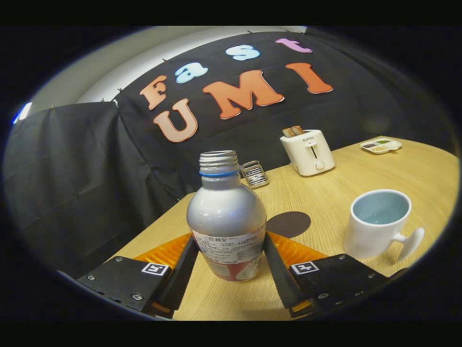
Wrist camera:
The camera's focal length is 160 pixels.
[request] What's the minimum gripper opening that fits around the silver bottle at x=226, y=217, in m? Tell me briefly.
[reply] Width-wise, the silver bottle at x=226, y=217 comes in at 0.058 m.
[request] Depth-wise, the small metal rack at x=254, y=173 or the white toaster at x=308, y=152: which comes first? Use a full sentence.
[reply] Looking at the small metal rack at x=254, y=173 and the white toaster at x=308, y=152, what sits nearer the lens is the white toaster.
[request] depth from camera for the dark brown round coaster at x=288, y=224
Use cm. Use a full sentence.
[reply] The camera is separated from the dark brown round coaster at x=288, y=224 by 26.5 cm.
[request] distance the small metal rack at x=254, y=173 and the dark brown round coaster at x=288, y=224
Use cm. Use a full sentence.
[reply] The estimated distance from the dark brown round coaster at x=288, y=224 to the small metal rack at x=254, y=173 is 27.9 cm.
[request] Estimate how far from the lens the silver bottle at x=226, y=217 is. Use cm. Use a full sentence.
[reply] Measured from the camera, the silver bottle at x=226, y=217 is 10.0 cm away.
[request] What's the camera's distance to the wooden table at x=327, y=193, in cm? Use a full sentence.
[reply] Measured from the camera, the wooden table at x=327, y=193 is 29.5 cm away.
